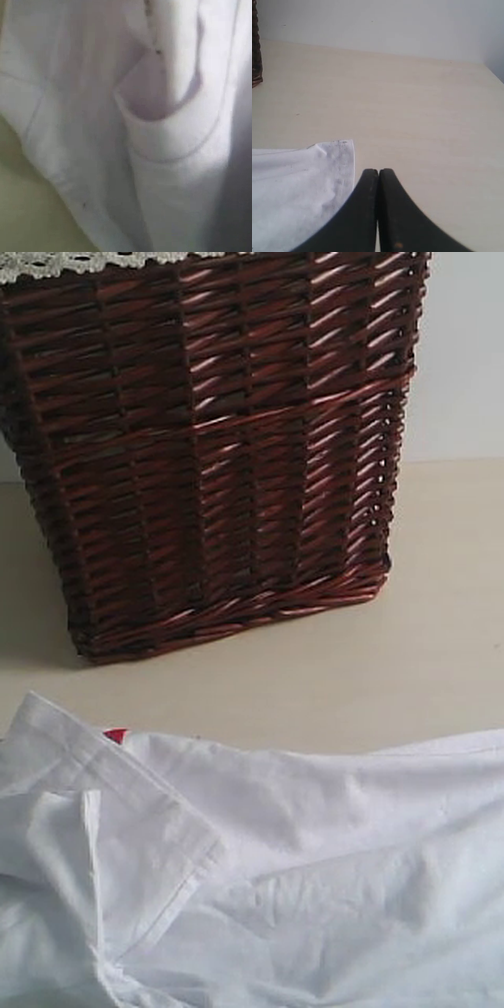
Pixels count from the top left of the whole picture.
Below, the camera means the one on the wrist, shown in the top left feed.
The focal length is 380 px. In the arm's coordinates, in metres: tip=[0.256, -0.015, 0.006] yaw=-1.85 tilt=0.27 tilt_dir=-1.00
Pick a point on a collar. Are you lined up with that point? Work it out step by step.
Collar: at (171, 133)
Where the gripper would land: (132, 171)
Gap right in the picture ≈ 0.009 m
Gap up in the picture ≈ 0.016 m
Picture right, in the arm's axes = (cos(yaw), sin(yaw)) = (cos(-1.85), sin(-1.85)) = (-0.276, -0.961)
Picture up, in the arm's axes = (-sin(yaw), cos(yaw)) = (0.961, -0.276)
Move = gap right × picture right + gap up × picture up = 0.009 × (-0.276, -0.961) + 0.016 × (0.961, -0.276) = (0.013, -0.013) m
New position = tip + move = (0.256, -0.015) + (0.013, -0.013) = (0.269, -0.028) m
Length of the move = √(0.013² + (-0.013)²) = 0.018 m
Lined up (within 0.02 m)? 0.018 < 0.02, so yes
